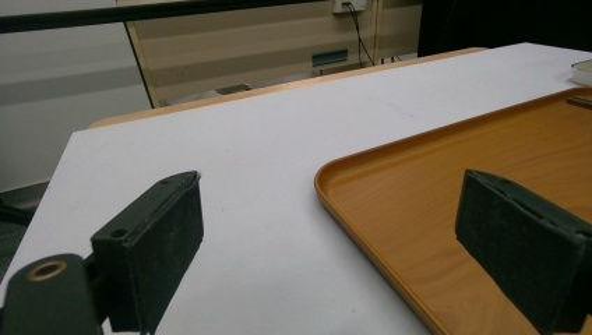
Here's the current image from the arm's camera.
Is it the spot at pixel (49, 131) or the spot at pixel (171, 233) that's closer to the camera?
the spot at pixel (171, 233)

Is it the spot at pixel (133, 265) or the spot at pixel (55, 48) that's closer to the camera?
the spot at pixel (133, 265)

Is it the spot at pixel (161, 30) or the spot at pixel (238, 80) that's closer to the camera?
the spot at pixel (161, 30)

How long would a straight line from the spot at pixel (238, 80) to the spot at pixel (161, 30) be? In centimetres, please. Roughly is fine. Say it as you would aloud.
thirty-eight centimetres

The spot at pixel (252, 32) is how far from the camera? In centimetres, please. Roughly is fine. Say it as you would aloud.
one hundred thirty-four centimetres

